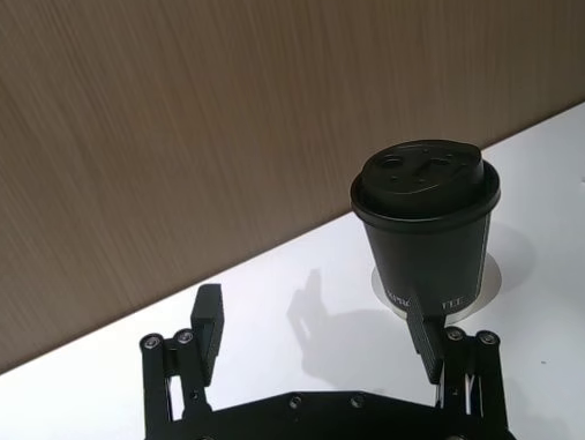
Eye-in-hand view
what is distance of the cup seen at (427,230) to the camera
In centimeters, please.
24.9 cm
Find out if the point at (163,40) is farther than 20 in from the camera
Nope
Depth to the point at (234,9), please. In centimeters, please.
32.6 cm
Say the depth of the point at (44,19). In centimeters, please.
28.0 cm
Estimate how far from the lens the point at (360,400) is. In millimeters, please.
124 mm
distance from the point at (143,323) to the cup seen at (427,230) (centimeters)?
24.5 cm
